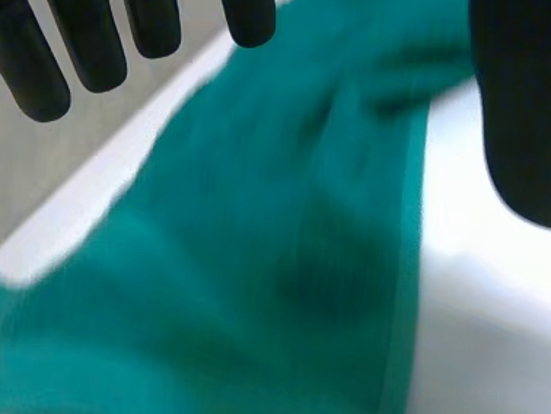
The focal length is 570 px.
camera to the spot at [66, 163] distance pls
A: 372 millimetres B: 124 millimetres C: 645 millimetres D: 214 millimetres
Answer: C
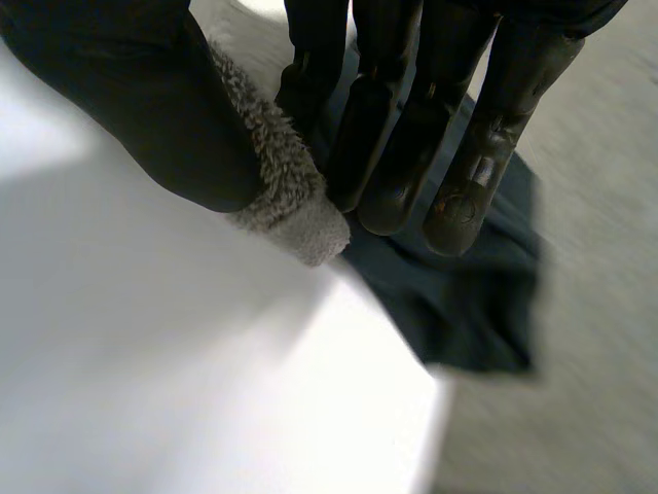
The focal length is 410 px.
camera to the spot at [615, 417] distance pls
A: 2443 millimetres B: 1361 millimetres C: 423 millimetres D: 759 millimetres
Answer: D
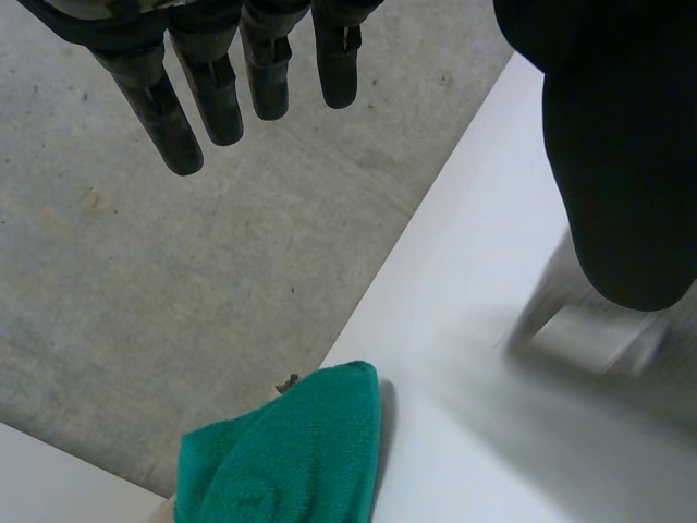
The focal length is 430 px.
camera to the spot at [206, 434] distance pls
A: 624 millimetres B: 1064 millimetres C: 366 millimetres
Answer: C
